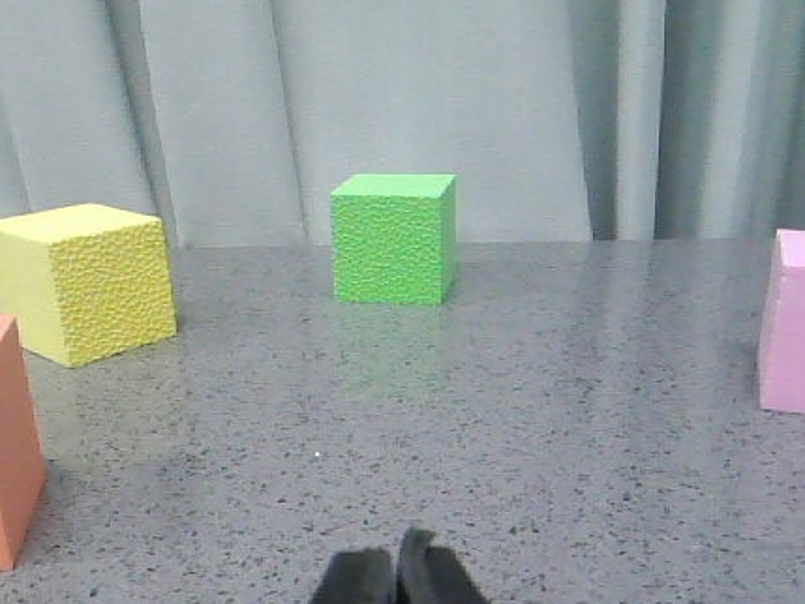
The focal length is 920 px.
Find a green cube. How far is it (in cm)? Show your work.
Location: (393, 220)
Endpoints: (394, 175), (394, 302)
Size in pixels = 302 − 175 = 127 px
Real size ≈ 7.2 cm
Depth = focal length × real size ÷ size in pixels = 920 × 7.2 ÷ 127 = 52.2 cm
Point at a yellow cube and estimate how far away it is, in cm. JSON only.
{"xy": [79, 269], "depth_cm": 42.5}
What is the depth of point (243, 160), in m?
0.611
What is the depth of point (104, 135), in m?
0.607
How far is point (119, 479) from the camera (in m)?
0.332
